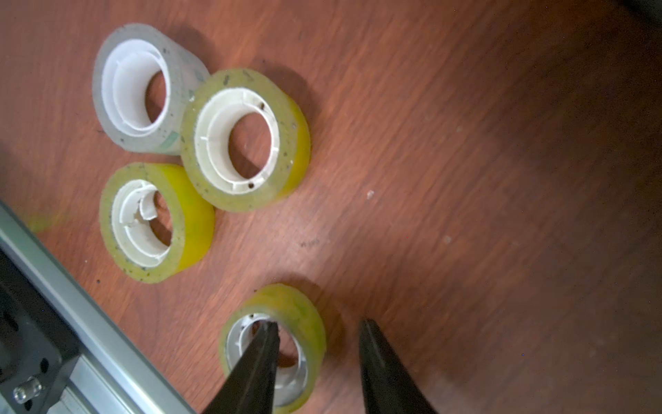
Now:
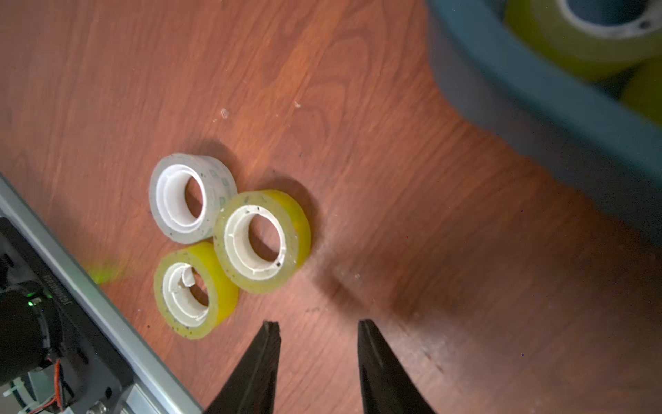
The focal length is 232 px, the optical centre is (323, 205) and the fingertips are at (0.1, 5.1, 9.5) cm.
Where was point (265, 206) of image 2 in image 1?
[252, 86]
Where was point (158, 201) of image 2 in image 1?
[104, 96]
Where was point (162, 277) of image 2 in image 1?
[110, 203]
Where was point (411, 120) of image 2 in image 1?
out of view
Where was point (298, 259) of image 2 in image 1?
[294, 172]
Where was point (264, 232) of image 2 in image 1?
[250, 145]
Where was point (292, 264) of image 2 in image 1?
[286, 169]
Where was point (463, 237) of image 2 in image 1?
[517, 127]
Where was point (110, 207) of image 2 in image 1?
[49, 129]
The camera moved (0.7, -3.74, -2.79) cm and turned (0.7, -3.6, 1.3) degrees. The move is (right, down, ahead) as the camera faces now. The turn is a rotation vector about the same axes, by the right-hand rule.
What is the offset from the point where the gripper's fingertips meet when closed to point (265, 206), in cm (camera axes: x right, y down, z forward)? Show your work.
Match in image 1: (252, 86)
Lens distortion: small
Corrected for the turn = (252, 86) rotated by (-0.7, 3.6, -1.3) degrees = (265, 93)
Shift in y = 93 - 206 = -113 px
Pixels from centre = 93 - 205 = -112 px
Depth = (focal length * move down - pixels from centre * move ahead) / shift = (232 * (-3.74) - (-112) * (-2.79)) / (-113) = (-867.68 - 312.48) / (-113) = -1180.16 / (-113) = 10.4 cm
Right of the camera = (x - centre x) * depth / focal length = (265 - 323) * 10.4 / 232 = -2.6 cm
Down from the camera = (y - centre y) * depth / focal length = (206 - 205) * 10.4 / 232 = 0.0 cm
From the fingertips = (right, down, depth) - fingertips = (-2.6, 0.0, 10.4) - (0.1, 5.1, 9.5) = (-2.7, -5.1, 0.9) cm
Between the fingers? no
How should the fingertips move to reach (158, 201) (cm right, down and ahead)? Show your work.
Match in image 1: (104, 96)
Lens distortion: small
Corrected for the turn = (104, 96) rotated by (-0.7, 3.6, -1.3) degrees = (129, 110)
Shift in y = 110 - 201 = -91 px
Pixels from centre = 110 - 205 = -95 px
Depth = (focal length * move down - pixels from centre * move ahead) / shift = (232 * (-3.74) - (-95) * (-2.79)) / (-91) = (-867.68 - 265.05) / (-91) = -1132.73 / (-91) = 12.4 cm
Right of the camera = (x - centre x) * depth / focal length = (158 - 323) * 12.4 / 232 = -8.8 cm
Down from the camera = (y - centre y) * depth / focal length = (201 - 205) * 12.4 / 232 = -0.2 cm
From the fingertips = (right, down, depth) - fingertips = (-8.8, -0.2, 12.4) - (0.1, 5.1, 9.5) = (-8.9, -5.3, 2.9) cm
Between the fingers? no
